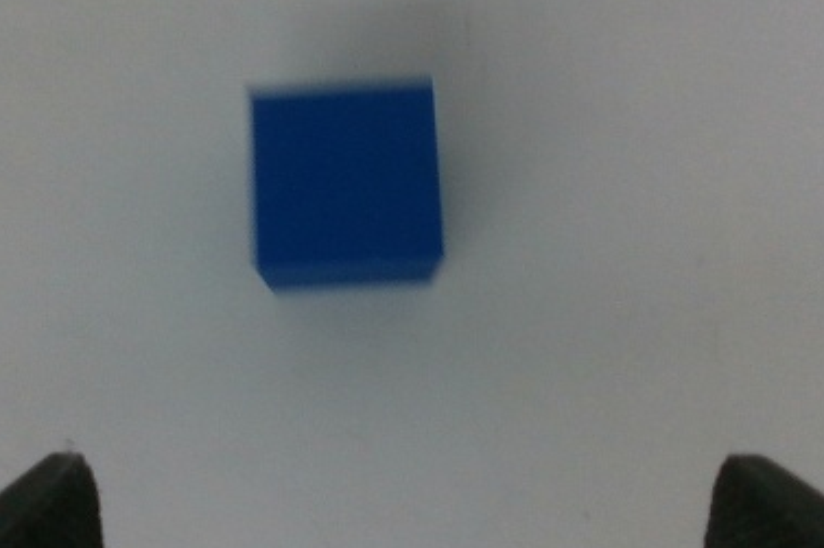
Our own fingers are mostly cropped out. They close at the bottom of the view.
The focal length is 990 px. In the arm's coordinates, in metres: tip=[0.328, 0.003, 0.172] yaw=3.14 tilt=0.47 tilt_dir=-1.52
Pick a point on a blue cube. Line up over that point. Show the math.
Blue cube: at (346, 186)
Spot straight below the gripper: (387, 443)
Gap right in the picture: about -0.011 m
Gap up in the picture: about 0.066 m
Picture right, in the arm's axes = (cos(yaw), sin(yaw)) = (cos(3.14), sin(3.14)) = (-1.000, 0.002)
Picture up, in the arm's axes = (-sin(yaw), cos(yaw)) = (-0.002, -1.000)
Move = gap right * picture right + gap up * picture up = -0.011 * (-1.000, 0.002) + 0.066 * (-0.002, -1.000) = (0.011, -0.066) m
New position = tip + move = (0.328, 0.003) + (0.011, -0.066) = (0.339, -0.063) m
Length of the move = sqrt(0.011^2 + (-0.066)^2) = 0.067 m
Lined up to begin with (within 0.02 m)? 0.067 >= 0.02, so no
